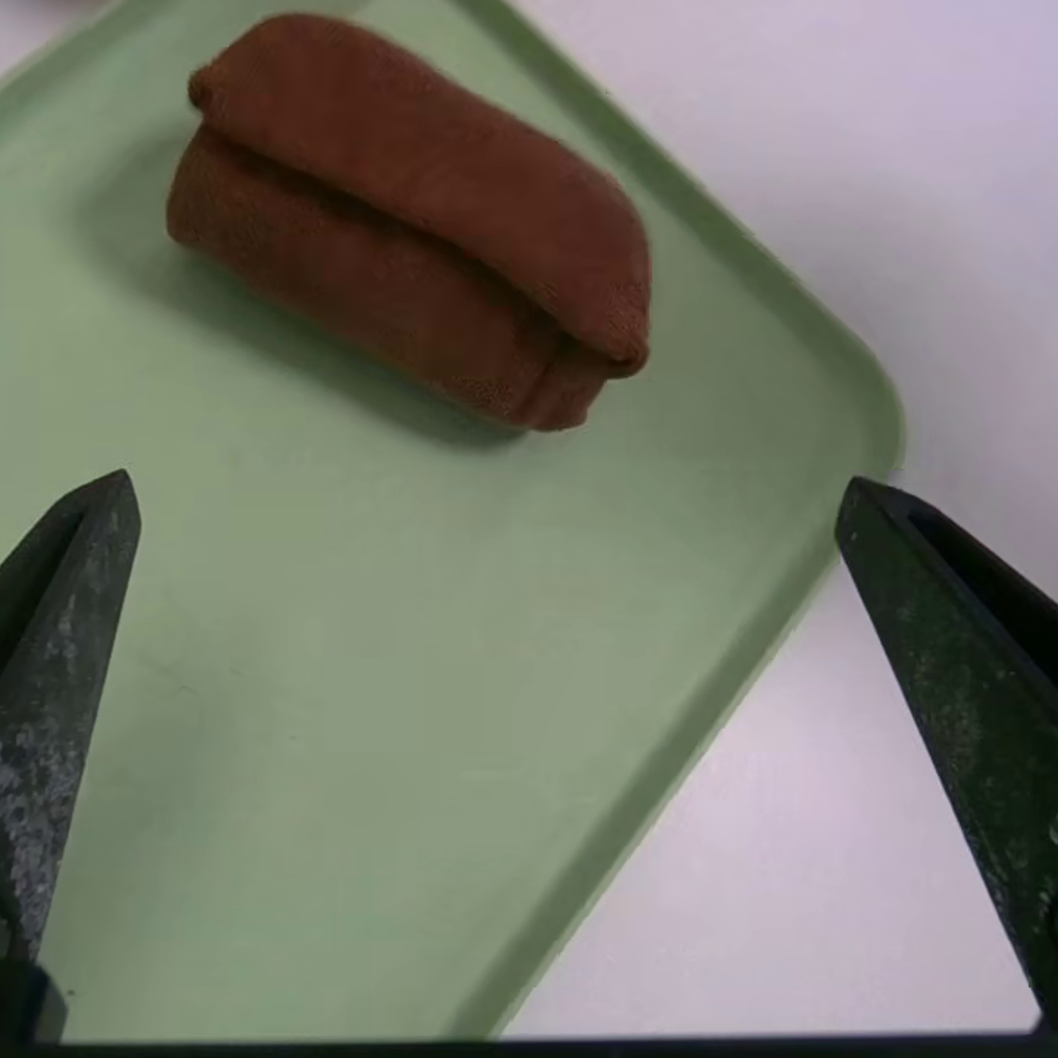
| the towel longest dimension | 121 mm. |
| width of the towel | 66 mm. |
